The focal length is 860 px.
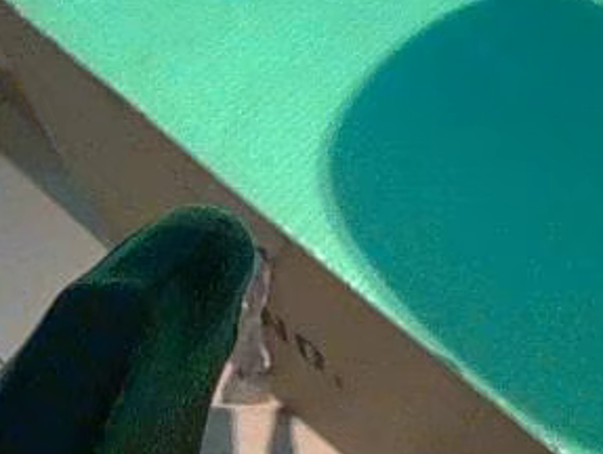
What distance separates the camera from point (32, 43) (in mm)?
303

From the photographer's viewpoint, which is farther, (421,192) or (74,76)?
(74,76)

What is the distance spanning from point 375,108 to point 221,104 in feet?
0.153

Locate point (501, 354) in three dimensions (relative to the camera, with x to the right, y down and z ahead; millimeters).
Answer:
(54, 34, 225)

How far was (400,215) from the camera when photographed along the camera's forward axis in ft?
0.802

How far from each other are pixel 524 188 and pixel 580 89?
0.041 m

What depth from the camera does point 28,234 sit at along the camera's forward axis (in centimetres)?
83.3

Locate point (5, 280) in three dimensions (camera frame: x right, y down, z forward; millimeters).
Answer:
(-268, 49, 817)

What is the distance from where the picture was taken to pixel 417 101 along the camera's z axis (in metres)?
0.260

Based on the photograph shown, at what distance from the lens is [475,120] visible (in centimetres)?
25.6

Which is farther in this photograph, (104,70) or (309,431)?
(309,431)

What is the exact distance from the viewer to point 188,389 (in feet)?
0.285

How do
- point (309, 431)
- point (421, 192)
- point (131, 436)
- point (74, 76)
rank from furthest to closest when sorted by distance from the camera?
point (309, 431), point (74, 76), point (421, 192), point (131, 436)

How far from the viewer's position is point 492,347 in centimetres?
22.6

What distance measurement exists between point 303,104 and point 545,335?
0.100 meters

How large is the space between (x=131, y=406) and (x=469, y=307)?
6.76 inches

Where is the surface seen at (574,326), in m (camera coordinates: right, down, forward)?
(0.075, 0.028, 0.227)

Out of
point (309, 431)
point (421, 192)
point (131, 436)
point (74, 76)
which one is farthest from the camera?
point (309, 431)

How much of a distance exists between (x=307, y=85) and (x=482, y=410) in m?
0.110

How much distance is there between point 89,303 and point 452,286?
0.167 m

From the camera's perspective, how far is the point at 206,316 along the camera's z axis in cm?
9.2

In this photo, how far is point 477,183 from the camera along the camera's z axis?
247 mm

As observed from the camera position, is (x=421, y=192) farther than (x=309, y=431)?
No
